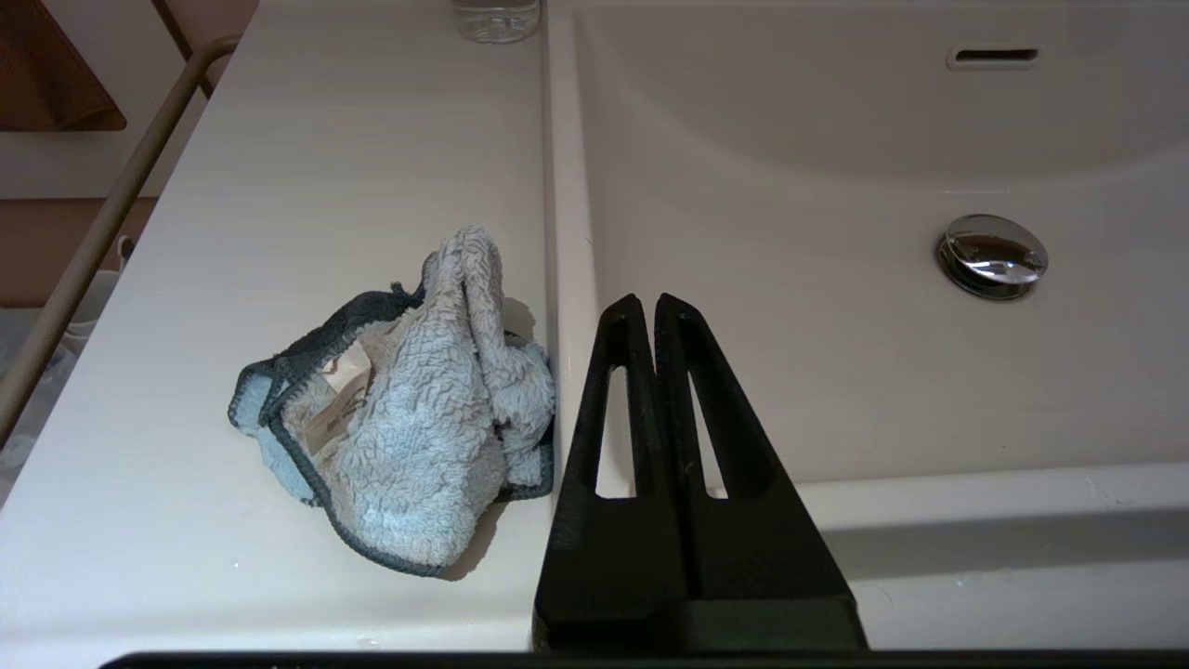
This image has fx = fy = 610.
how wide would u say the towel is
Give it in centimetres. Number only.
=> 11.6
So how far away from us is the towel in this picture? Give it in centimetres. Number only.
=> 19.8
